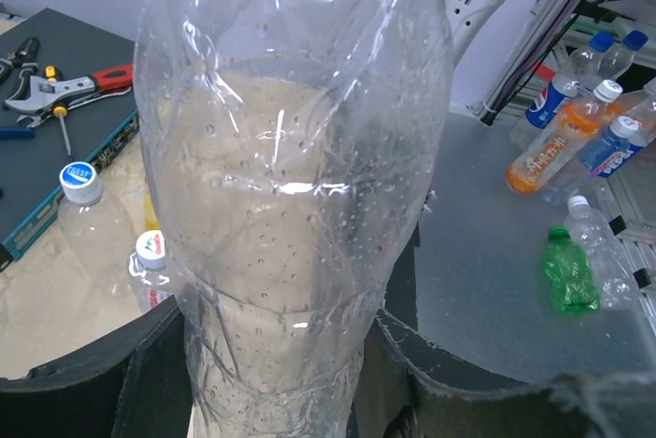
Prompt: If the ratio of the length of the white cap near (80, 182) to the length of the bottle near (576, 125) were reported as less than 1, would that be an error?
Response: No

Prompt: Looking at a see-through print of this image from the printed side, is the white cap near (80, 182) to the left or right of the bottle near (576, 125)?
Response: Left

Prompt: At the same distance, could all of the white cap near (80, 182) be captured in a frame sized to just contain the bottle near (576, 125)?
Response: Yes

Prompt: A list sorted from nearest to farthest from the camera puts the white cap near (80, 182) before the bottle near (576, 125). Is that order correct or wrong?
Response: Correct

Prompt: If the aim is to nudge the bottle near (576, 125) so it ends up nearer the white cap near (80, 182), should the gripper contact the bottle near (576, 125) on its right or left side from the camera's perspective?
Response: Right

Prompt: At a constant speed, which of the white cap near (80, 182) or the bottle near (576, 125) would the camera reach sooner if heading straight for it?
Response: The white cap

